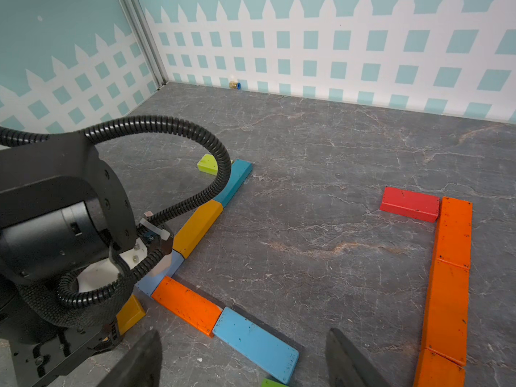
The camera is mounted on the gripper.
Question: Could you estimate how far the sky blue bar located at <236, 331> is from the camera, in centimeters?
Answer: 25.3 centimeters

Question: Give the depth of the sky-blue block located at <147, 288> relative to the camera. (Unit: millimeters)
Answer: 301 millimeters

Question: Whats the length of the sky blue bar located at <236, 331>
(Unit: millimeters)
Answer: 87 millimeters

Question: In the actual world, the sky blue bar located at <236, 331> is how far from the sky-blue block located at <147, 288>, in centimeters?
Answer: 12.5 centimeters

